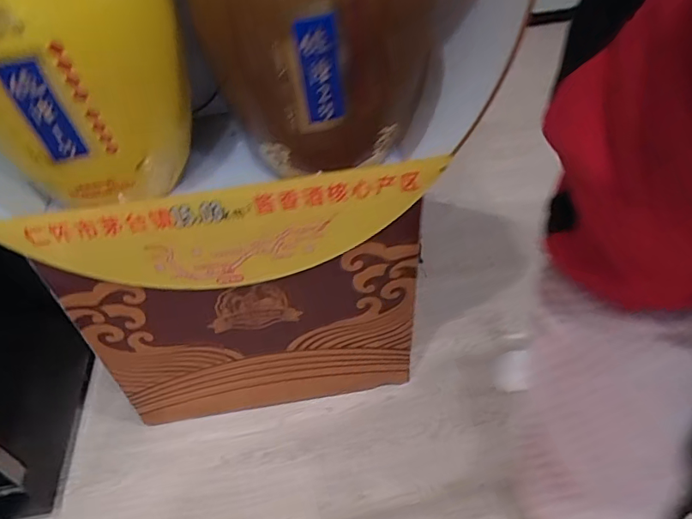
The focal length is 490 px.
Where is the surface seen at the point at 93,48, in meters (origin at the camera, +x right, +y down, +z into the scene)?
(-0.316, -0.264, 0.605)

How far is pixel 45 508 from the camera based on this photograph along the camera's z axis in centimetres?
90.5

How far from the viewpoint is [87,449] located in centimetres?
98.7

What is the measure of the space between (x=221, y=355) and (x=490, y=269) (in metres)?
0.750

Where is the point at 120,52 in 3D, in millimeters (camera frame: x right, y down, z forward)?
(-286, -262, 614)

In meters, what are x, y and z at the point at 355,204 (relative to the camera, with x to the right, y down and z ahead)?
(0.012, -0.075, 0.679)

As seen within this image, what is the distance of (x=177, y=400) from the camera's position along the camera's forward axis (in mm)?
955

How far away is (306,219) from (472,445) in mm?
568

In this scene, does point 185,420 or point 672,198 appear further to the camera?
point 185,420

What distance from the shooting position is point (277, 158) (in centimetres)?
65.2

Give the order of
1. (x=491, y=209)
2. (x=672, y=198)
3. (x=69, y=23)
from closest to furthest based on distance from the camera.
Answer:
(x=672, y=198) < (x=69, y=23) < (x=491, y=209)

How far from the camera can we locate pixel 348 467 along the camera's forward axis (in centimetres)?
93.5

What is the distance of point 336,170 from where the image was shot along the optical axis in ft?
2.156

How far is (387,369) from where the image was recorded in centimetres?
99.9

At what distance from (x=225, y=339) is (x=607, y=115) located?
0.745 m

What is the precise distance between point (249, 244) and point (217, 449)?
0.493 m

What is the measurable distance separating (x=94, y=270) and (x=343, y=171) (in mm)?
376

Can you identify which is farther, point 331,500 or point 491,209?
point 491,209

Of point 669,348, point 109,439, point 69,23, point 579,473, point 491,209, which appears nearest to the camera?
point 669,348

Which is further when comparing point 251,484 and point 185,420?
point 185,420

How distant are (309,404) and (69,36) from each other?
76.6cm

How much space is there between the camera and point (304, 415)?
1014 millimetres

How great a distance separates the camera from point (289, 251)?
0.719m
